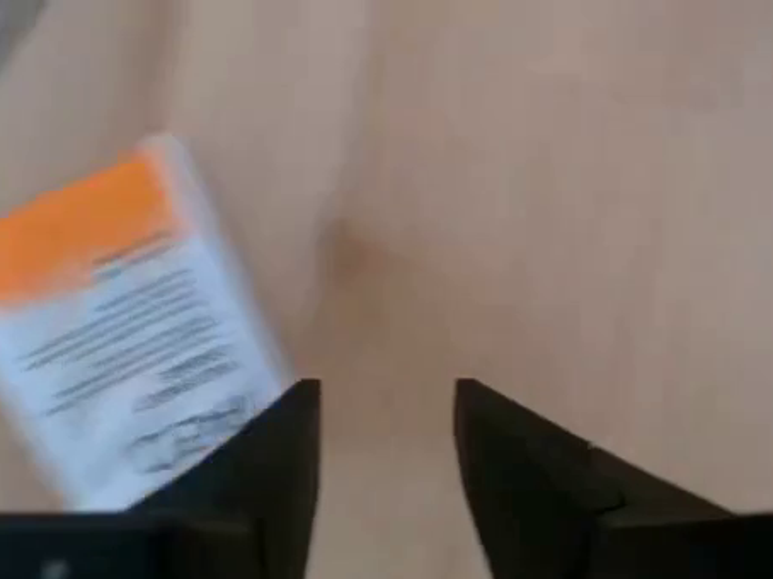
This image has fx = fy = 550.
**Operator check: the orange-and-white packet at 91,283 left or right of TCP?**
left

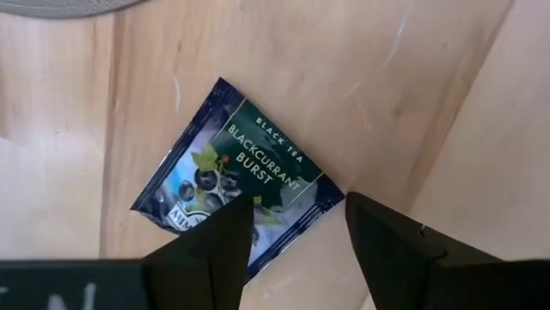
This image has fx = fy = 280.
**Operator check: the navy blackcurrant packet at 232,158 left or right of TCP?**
left

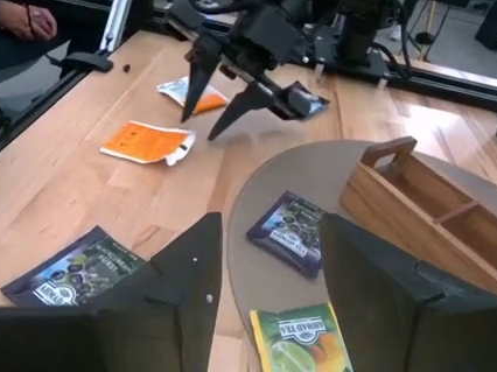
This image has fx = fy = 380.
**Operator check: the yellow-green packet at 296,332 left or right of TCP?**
right

